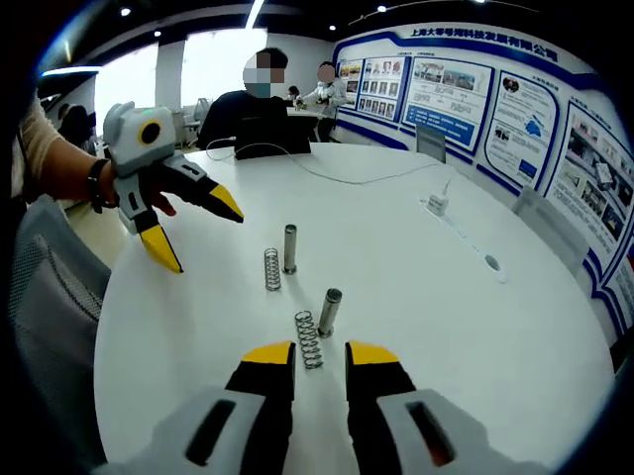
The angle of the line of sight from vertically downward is 52 deg.
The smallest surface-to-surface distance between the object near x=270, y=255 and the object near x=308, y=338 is 0.03 m.
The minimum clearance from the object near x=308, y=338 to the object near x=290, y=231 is 0.05 m.
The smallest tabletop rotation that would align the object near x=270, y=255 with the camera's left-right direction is 81 deg.
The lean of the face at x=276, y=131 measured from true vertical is 21 deg.
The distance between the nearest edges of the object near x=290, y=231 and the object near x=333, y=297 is 0.07 m.
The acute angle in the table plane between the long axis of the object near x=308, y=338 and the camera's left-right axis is 79 deg.
